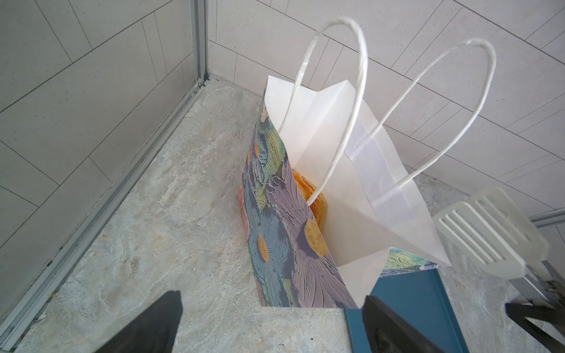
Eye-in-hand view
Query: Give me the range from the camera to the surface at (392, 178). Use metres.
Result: 0.213 metres
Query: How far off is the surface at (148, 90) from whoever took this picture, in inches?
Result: 16.6 inches
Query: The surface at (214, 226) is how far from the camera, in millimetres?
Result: 388 millimetres
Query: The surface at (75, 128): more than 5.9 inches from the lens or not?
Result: Yes
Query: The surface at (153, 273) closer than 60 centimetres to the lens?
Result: Yes
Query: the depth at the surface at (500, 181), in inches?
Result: 25.0 inches
